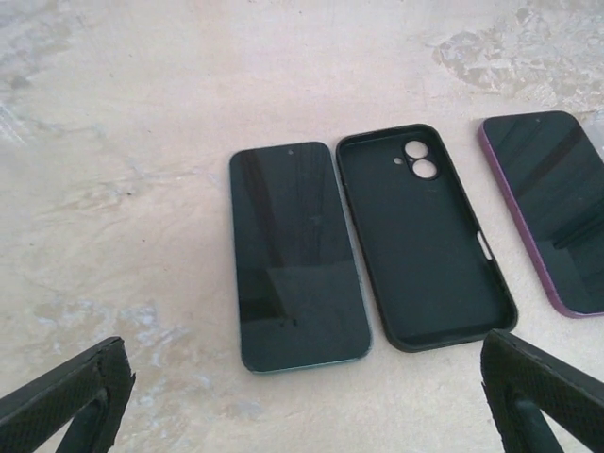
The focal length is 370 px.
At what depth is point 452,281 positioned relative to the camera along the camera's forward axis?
0.698 feet

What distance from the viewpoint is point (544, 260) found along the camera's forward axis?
0.705 feet

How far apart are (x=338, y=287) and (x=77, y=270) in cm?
16.0

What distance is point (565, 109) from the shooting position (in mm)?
284

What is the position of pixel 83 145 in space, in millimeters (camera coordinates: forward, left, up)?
(276, 163, 59)

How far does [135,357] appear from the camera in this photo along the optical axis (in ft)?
0.654

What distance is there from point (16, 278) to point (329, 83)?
262 mm

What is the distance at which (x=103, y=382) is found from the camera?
0.084m

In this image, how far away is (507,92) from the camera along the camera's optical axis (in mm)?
295

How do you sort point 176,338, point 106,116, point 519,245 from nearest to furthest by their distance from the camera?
point 176,338, point 519,245, point 106,116

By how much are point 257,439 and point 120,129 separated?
9.38 inches

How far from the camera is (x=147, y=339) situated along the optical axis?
204mm

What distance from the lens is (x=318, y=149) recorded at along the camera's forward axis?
0.837 feet

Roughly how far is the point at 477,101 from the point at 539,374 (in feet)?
0.894

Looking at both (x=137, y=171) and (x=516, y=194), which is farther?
(x=137, y=171)

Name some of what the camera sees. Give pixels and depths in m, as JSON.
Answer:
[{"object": "purple-edged phone", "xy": [552, 208], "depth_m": 0.231}, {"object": "dark phone", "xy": [296, 254], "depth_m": 0.218}, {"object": "empty black phone case", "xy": [425, 237], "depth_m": 0.227}]

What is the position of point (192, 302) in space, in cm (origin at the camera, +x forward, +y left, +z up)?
(21.4, 6.1, -4.6)

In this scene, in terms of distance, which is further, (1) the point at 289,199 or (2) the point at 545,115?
(2) the point at 545,115
